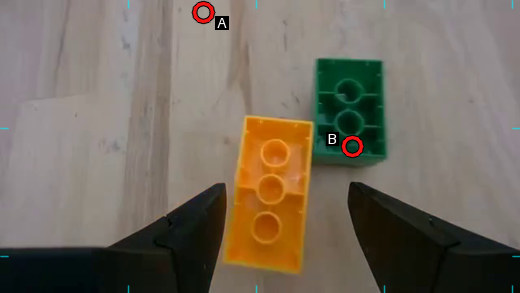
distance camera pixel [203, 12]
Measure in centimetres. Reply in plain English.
The image puts pixel [203, 12] at a depth of 17 centimetres.
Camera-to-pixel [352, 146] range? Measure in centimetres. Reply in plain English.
Relative to the camera, pixel [352, 146] sits at a depth of 11 centimetres.
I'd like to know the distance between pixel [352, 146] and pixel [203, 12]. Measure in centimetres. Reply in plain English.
The distance of pixel [352, 146] from pixel [203, 12] is about 13 centimetres.
